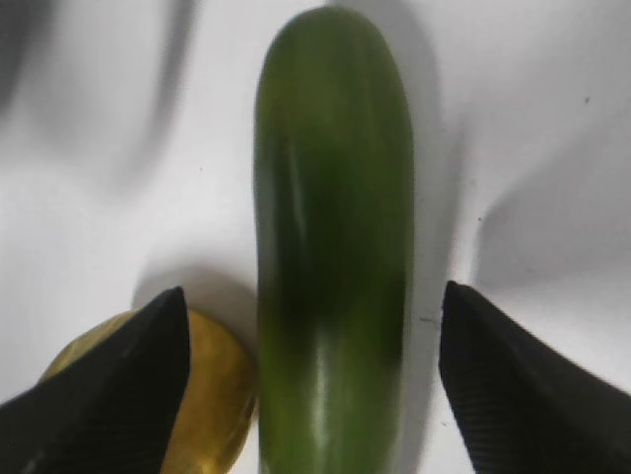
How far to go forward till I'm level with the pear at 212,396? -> roughly 1.0 cm
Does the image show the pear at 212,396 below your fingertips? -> yes
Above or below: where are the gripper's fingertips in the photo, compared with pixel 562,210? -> below
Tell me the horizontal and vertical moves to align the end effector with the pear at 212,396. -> 3.0 cm left, 3.4 cm down
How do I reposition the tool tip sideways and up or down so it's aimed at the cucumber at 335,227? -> 0.5 cm right, 2.6 cm up
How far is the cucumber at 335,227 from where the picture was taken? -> roughly 10.9 cm
